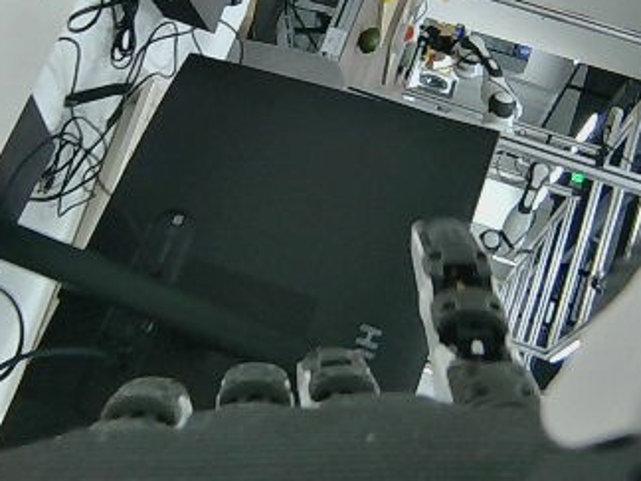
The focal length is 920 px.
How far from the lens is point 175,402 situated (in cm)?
18.9

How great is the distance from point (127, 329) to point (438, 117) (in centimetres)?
33.8

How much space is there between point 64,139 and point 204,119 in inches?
6.49

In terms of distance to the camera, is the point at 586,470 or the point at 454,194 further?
the point at 454,194

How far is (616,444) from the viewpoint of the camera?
3.56 inches

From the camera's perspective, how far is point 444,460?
9.8 cm

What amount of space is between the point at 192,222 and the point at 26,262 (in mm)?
163

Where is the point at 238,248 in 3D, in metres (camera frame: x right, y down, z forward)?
(-0.072, 0.007, 0.809)

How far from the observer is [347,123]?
0.854m

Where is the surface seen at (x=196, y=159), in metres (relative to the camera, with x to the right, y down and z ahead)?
(-0.116, -0.076, 0.852)

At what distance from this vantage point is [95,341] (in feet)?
2.584

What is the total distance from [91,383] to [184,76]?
0.313 m

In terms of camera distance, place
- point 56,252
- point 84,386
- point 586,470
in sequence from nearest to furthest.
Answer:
point 586,470 < point 56,252 < point 84,386

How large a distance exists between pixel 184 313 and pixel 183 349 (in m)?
0.099

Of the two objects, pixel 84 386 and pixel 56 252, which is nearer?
pixel 56 252

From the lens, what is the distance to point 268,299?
786mm

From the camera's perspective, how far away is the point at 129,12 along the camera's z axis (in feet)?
3.145

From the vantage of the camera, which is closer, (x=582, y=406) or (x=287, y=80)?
(x=582, y=406)

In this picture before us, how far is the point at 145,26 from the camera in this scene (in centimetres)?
105.8

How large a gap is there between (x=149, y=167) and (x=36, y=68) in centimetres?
20.6

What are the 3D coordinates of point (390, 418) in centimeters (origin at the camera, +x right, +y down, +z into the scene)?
(0.8, 2.0, 10.6)

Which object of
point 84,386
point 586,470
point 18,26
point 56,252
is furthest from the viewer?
point 84,386

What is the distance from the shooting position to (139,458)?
3.85 inches
